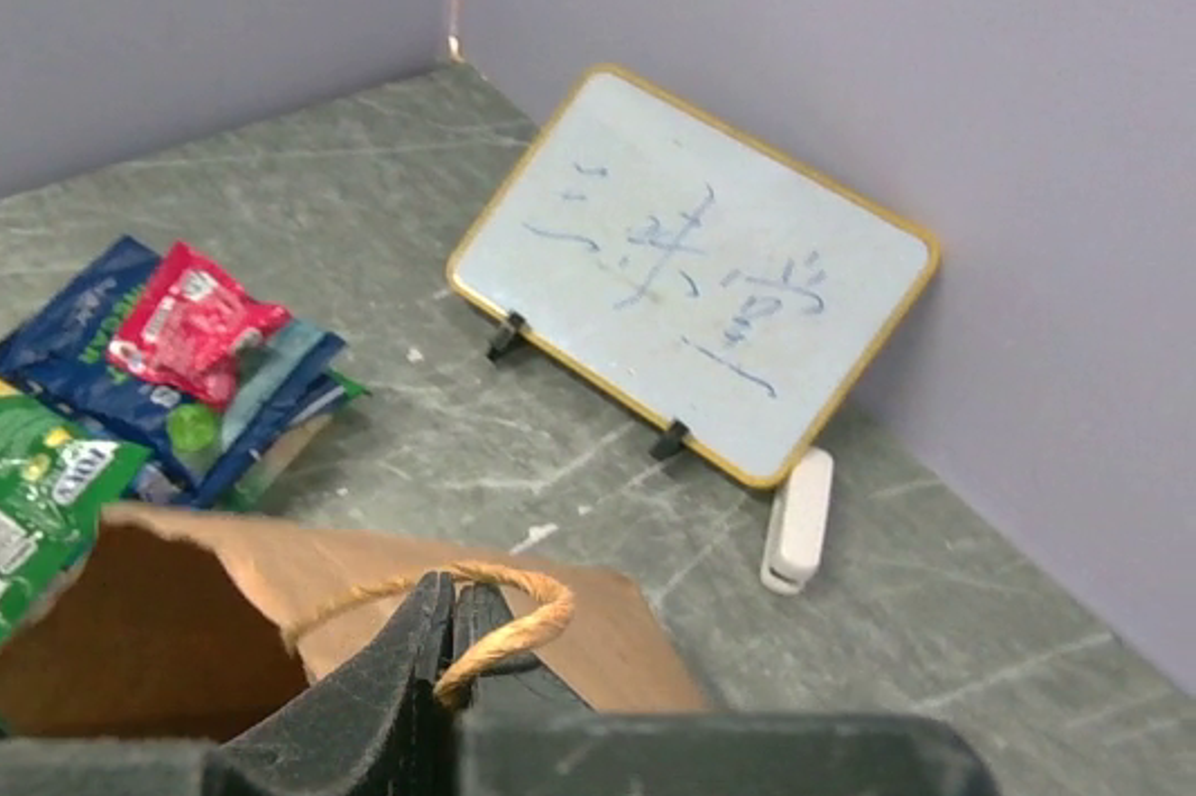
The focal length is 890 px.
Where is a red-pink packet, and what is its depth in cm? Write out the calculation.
Location: (187, 330)
Endpoints: (164, 381), (233, 279)
Apparent span = √((233 - 164)² + (381 - 279)²) = 123 px
True span ≈ 7.9 cm
Distance from the camera = focal length × true span / apparent span = 890 × 7.9 / 123 = 57.2 cm
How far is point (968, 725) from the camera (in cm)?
54.5
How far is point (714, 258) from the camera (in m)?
0.632
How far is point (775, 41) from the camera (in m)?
0.624
